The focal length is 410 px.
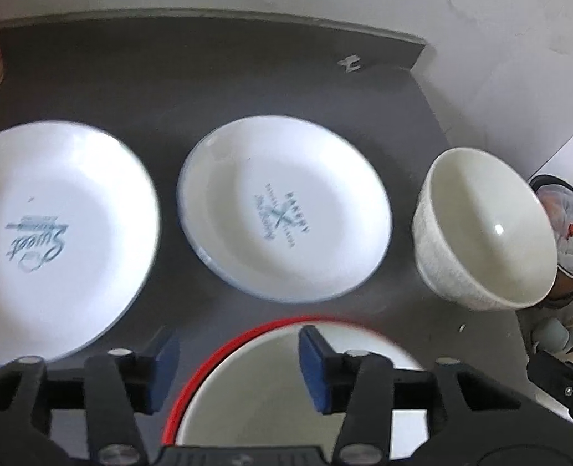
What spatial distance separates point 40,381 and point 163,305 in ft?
0.72

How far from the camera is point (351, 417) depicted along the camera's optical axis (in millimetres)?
73

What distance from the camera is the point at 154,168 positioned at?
34.4 cm

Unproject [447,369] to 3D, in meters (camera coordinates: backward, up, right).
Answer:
(-0.093, -0.033, 0.041)

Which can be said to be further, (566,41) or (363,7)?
(566,41)

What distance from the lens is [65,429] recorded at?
227mm

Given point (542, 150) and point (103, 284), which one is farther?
point (542, 150)

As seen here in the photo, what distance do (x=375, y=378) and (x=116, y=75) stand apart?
0.41m

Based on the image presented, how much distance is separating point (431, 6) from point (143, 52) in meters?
0.36

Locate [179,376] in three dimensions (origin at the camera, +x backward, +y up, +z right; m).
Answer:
(-0.269, -0.101, -0.073)

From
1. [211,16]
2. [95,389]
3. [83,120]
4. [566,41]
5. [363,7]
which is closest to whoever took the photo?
[95,389]

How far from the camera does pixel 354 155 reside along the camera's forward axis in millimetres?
365

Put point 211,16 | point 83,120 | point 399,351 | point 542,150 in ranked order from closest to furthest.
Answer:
1. point 399,351
2. point 83,120
3. point 211,16
4. point 542,150

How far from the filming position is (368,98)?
463mm

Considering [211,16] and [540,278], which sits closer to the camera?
[540,278]

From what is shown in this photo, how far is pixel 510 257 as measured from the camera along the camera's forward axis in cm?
36.4

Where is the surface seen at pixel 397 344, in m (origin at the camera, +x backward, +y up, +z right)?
(-0.326, -0.092, 0.094)

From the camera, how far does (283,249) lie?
0.33 metres

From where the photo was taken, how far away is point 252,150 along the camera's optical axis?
36.1 cm

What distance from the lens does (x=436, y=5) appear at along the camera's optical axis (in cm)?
44.5

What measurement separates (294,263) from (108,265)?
14.4 centimetres

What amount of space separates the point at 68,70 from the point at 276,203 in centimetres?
27.2

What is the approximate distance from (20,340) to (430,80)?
2.001 ft
